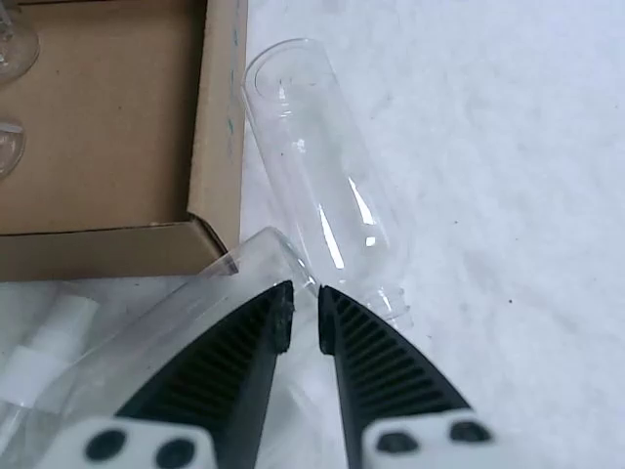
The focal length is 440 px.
> What's the depth to point (154, 454)?
a. 0.069 m b. 0.120 m
a. 0.069 m
> Looking at this photo, what's the depth of point (174, 199)?
a. 0.113 m b. 0.069 m c. 0.185 m d. 0.042 m
c. 0.185 m
> Point (557, 438) and point (376, 53): which one is nearer to the camera?
a. point (557, 438) b. point (376, 53)
a. point (557, 438)
> How far is point (174, 199) located from point (557, 438)?
a. 0.266 m b. 0.170 m
b. 0.170 m
